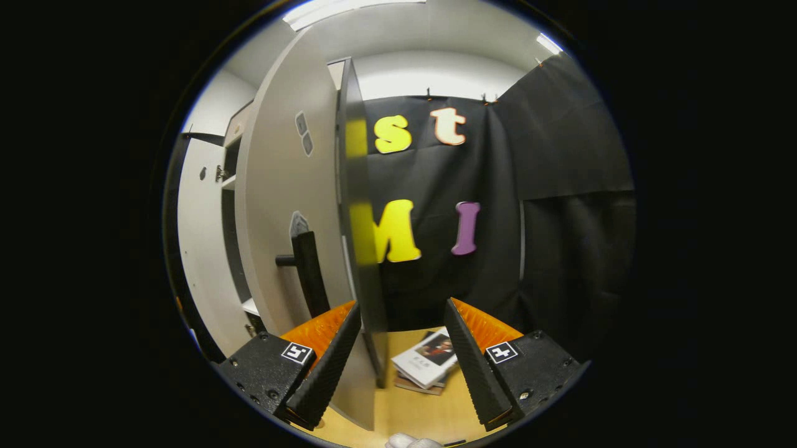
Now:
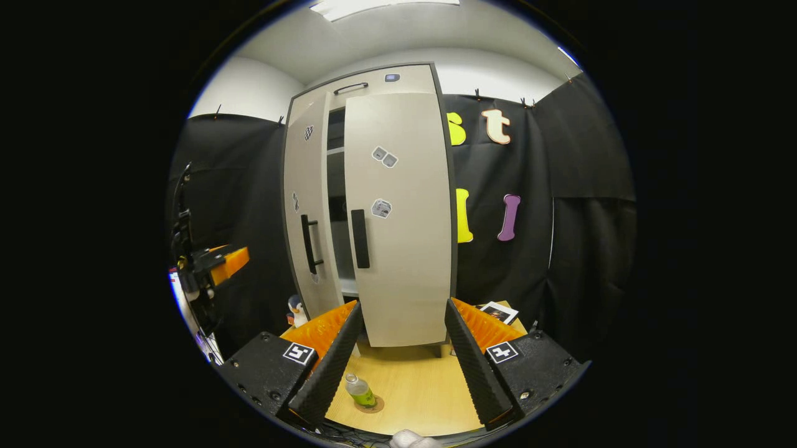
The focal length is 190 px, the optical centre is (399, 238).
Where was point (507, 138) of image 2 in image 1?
[460, 138]
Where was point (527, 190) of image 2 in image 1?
[488, 195]
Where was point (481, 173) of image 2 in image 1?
[427, 180]
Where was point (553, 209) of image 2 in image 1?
[521, 214]
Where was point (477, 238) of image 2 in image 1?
[426, 254]
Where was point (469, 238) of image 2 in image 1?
[415, 255]
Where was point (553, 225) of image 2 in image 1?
[523, 232]
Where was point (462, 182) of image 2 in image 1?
[405, 191]
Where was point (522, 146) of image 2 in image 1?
[481, 146]
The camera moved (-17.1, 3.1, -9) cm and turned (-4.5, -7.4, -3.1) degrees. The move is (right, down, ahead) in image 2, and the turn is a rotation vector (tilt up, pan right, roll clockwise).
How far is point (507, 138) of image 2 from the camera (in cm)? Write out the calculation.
In image 1: (460, 138)
Lens distortion: too large to triangulate
Estimated depth: about 73.9 cm
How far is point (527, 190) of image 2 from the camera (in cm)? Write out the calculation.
In image 1: (488, 195)
Lens distortion: too large to triangulate
Estimated depth: about 80.0 cm
